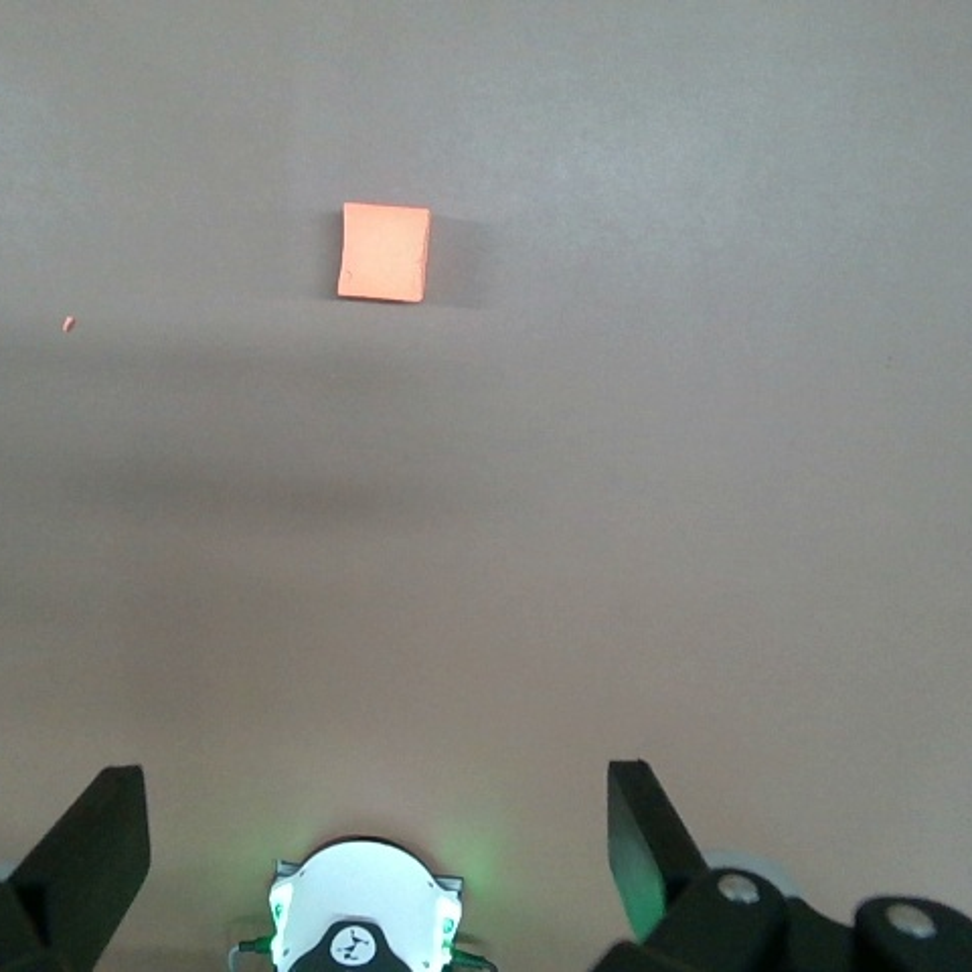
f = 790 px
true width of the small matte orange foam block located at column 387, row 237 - 2 inches.
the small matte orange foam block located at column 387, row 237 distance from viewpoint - 21 inches.
